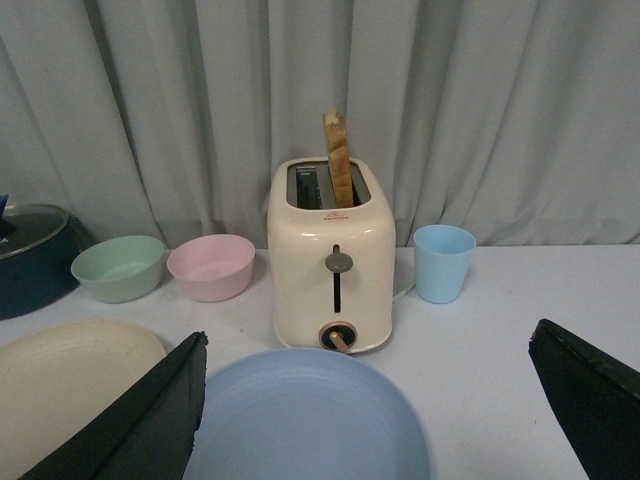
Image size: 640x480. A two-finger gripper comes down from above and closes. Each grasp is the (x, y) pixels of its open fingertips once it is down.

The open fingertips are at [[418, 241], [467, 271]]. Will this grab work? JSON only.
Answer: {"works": false, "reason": "blocked"}

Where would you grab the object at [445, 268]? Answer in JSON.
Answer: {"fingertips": [[406, 250], [478, 262]]}

